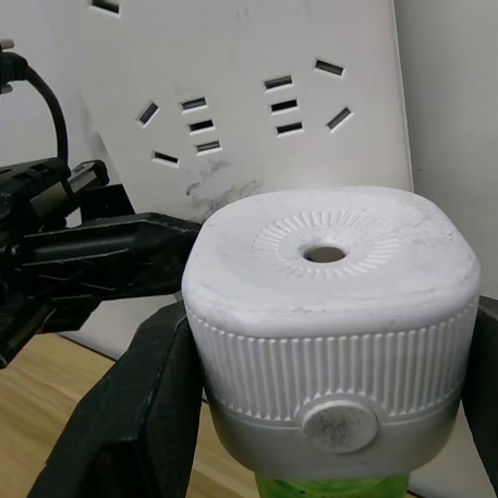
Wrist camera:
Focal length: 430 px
From the image, the width of the white cap at (329, 299) is estimated at 2 inches.
